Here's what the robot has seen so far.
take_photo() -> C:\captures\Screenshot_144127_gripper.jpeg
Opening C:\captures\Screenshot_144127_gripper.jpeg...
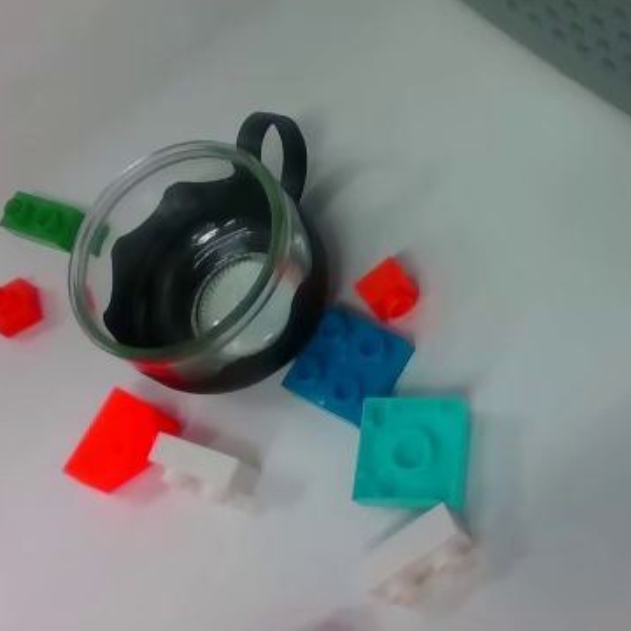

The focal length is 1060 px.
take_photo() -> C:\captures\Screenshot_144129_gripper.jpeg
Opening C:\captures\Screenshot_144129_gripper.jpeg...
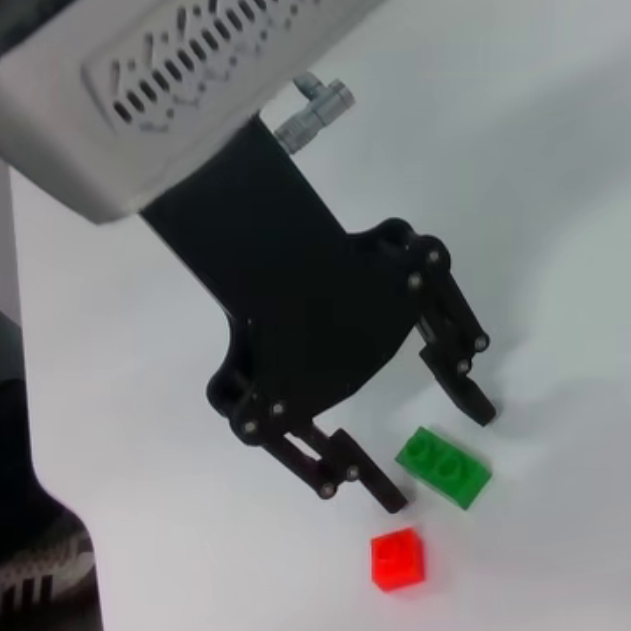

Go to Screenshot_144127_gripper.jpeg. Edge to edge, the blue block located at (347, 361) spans 3 centimetres.
